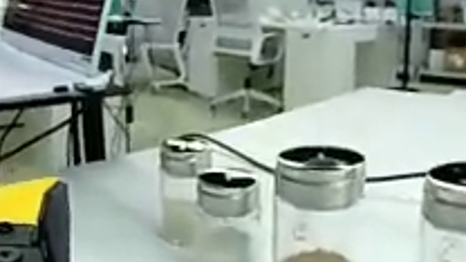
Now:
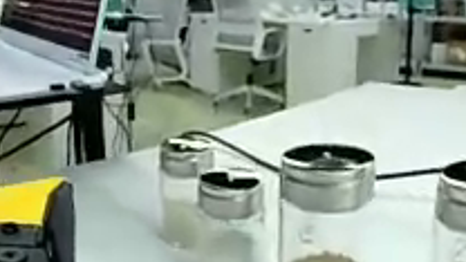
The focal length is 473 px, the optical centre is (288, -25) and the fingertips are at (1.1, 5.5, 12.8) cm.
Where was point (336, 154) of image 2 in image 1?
[329, 155]
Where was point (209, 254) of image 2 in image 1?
[207, 250]
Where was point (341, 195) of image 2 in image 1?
[333, 194]
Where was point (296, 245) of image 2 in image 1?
[290, 242]
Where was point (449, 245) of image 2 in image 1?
[435, 243]
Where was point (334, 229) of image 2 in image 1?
[327, 227]
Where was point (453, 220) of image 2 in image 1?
[439, 219]
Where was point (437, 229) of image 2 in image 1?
[424, 228]
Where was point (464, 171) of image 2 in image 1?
[451, 173]
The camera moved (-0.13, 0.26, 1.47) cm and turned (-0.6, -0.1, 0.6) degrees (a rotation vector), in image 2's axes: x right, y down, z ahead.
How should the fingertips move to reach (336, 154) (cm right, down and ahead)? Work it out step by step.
In image 1: (329, 155)
Lens distortion: too large to triangulate
Depth: about 25.9 cm
Right of the camera: about 2.8 cm
Down from the camera: about 10.3 cm
Offset = (right, down, depth) - fingertips = (2.8, 10.3, 25.9) - (1.1, 5.5, 12.8) = (1.7, 4.8, 13.1) cm
Is that point where the fingertips would close? no
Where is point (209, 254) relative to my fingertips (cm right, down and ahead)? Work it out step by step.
In image 1: (207, 250)
Lens distortion: large, but it mostly cancels out here
Without the rotation = (207, 250) rotated by (0.6, 0.1, -0.6) degrees = (211, 244)
Parallax in y = 244 - 254 = -10 px
Pixels from centre = 244 - (-25) = 269 px
Depth = (focal length * move down - pixels from centre * move ahead) / parallax = (473 * 0.26 - 269 * 1.47) / (-10) = (122.98 - 395.43) / (-10) = -272.45 / (-10) = 27.2 cm
Right of the camera: about -5.2 cm
Down from the camera: about 18.5 cm
Offset = (right, down, depth) - fingertips = (-5.2, 18.5, 27.2) - (1.1, 5.5, 12.8) = (-6.3, 13.0, 14.4) cm
Is that point where the fingertips would close? no
